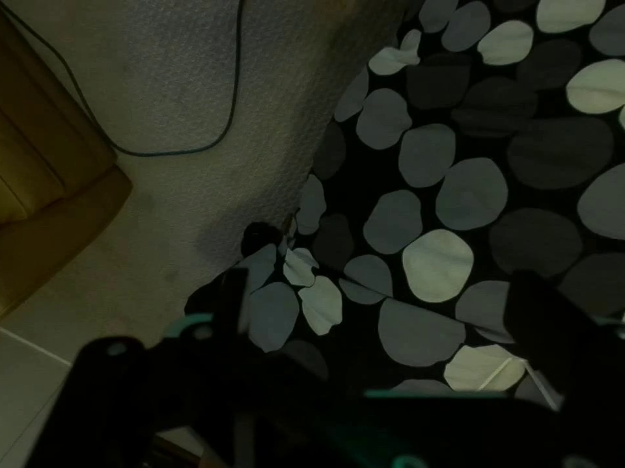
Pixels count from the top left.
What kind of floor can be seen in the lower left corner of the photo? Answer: It is a pale tiled floor with visible grout lines.
Estimate the distance that separates the bedspread seen at 437,266 and point 316,125. (Unit: centimeters) Digits only. Answer: 61.5
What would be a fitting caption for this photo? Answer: A dim view past a gripper of a spotted black, grey and white fabric spread beside a textured rug.
From the viewpoint of this shot, is point 367,113 under 30 cm away? True or false? Answer: false
For point 164,210 and point 417,90, whose distance to the camera is larger? Answer: point 164,210
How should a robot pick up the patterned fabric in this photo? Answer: It should pinch a loose fold or edge and lift slowly, so that the fabric doesn't snag or drag.
